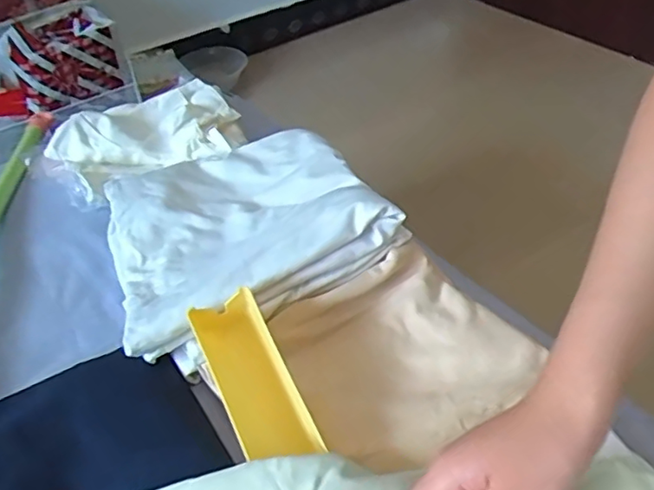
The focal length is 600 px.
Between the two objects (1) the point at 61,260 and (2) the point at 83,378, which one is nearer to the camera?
(2) the point at 83,378

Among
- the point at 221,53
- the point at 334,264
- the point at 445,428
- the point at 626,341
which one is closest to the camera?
the point at 626,341

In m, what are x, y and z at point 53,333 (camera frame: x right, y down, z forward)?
(-0.259, 0.084, 0.560)

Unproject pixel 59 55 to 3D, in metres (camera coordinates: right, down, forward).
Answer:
(-0.552, -0.390, 1.219)

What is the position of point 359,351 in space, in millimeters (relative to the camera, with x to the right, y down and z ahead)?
(28, 92, 522)

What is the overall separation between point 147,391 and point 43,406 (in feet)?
0.266

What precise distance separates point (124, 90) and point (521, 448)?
134.2 centimetres

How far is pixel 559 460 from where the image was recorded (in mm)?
289

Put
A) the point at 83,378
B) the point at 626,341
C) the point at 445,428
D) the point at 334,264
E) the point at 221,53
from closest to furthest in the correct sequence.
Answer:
the point at 626,341, the point at 445,428, the point at 83,378, the point at 334,264, the point at 221,53

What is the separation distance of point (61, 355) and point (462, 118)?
1671mm

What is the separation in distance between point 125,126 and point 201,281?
12.82 inches

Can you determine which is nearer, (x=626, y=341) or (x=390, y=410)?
(x=626, y=341)

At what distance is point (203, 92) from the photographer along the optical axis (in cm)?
81.3

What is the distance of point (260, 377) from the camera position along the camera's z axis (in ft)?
1.731

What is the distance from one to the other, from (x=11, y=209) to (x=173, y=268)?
236 millimetres

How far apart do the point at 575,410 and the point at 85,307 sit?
1.528ft

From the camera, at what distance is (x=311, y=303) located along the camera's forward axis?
0.532 meters

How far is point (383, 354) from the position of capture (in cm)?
51.9

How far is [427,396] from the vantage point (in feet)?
1.588

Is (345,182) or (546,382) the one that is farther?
(345,182)

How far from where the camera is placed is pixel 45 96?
1.260 m

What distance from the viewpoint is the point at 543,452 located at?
0.291 meters

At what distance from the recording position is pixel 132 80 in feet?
4.702
